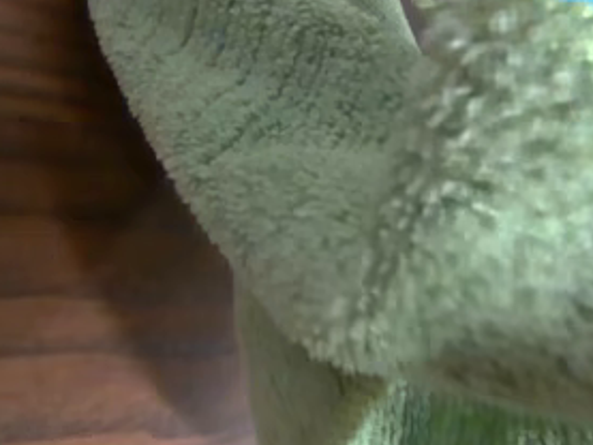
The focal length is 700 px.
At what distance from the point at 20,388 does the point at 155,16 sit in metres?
0.083

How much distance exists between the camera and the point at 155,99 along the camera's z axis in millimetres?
138

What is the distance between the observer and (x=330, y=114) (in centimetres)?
13.2

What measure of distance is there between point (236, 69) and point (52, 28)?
5.0 cm

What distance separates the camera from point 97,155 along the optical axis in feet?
0.541

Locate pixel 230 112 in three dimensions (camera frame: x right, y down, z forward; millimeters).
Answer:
(-13, -21, 134)

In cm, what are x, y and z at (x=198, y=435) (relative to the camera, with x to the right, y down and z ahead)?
(-2.6, 5.5, 18.0)

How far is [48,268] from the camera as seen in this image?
152mm

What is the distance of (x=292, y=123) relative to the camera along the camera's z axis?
0.431 ft

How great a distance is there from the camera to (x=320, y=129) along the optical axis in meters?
0.131

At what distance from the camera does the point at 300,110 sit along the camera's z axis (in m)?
0.133

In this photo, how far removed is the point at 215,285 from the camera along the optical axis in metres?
0.191

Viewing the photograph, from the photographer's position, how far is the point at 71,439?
0.498 ft

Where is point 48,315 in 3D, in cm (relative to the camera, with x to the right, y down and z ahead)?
(-5.4, 2.0, 15.0)
